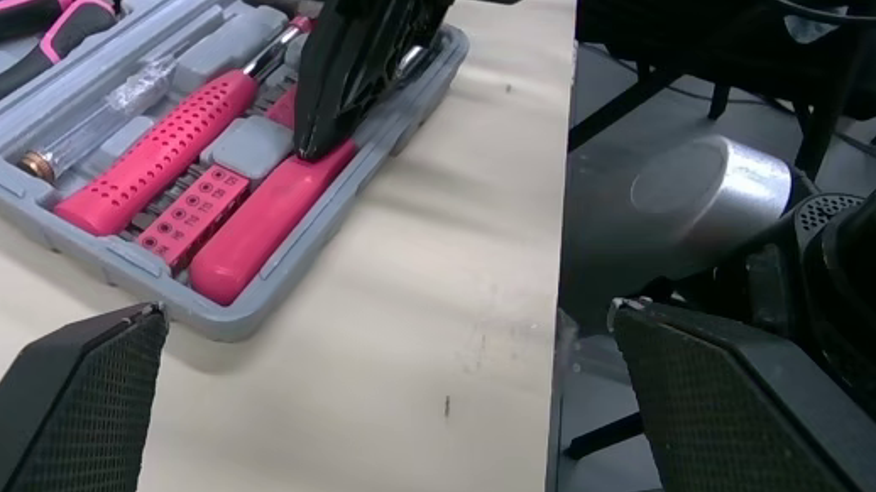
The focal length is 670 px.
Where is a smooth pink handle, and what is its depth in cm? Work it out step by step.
Location: (266, 208)
Opposite edges: (250, 196), (292, 230)
Apparent span = sqrt((292 - 250)^2 + (230 - 196)^2) = 54 px
Physical span ≈ 2.0 cm
Distance from the camera = focal length * physical span / apparent span = 670 * 2.0 / 54 = 24.8 cm
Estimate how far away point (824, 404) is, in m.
0.065
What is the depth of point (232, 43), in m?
0.292
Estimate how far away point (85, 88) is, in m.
0.258
